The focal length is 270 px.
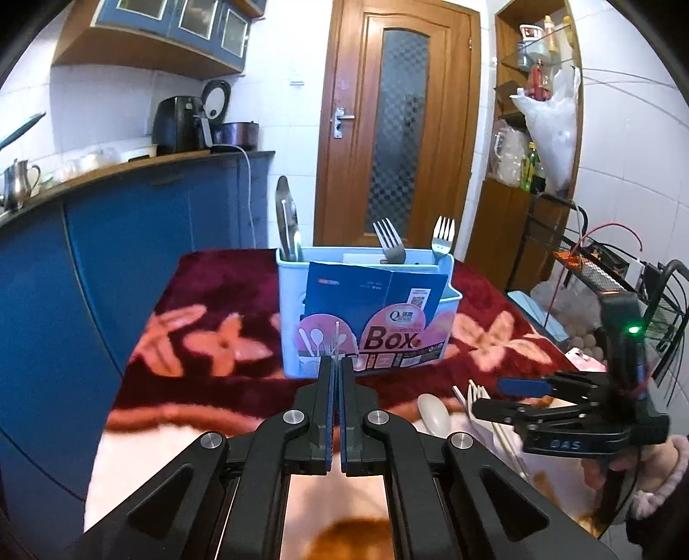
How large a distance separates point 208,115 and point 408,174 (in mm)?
1157

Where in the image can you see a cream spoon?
(433, 416)

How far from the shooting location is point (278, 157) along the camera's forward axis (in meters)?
1.355

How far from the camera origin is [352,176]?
1356 millimetres

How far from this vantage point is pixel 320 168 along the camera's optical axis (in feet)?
4.426

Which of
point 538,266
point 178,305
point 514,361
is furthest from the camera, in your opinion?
point 538,266

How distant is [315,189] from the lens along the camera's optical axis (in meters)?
1.421

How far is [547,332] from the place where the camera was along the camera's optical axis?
43.8cm

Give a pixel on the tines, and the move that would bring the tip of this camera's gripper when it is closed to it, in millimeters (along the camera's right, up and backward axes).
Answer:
(336, 340), offset (-2, -5, -98)

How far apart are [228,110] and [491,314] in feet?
5.458

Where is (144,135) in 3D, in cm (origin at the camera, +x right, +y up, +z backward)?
(-93.7, 77.1, -84.6)

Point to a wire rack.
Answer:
(603, 276)

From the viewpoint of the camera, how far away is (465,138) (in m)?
1.163

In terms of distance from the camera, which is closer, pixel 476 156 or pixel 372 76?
pixel 372 76

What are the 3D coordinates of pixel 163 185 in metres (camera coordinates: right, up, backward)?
(-0.502, 0.315, -0.592)

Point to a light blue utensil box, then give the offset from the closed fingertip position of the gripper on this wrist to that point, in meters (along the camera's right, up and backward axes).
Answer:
(366, 310), offset (0.023, 0.022, -0.087)

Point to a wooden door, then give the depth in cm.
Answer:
(396, 129), 120.3 cm

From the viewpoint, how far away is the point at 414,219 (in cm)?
144.9

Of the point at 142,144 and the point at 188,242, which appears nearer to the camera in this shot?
the point at 188,242

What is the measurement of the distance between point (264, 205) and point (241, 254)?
1.080 metres

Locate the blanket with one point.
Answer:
(207, 336)

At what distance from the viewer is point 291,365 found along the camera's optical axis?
0.813ft

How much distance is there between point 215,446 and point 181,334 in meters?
0.262
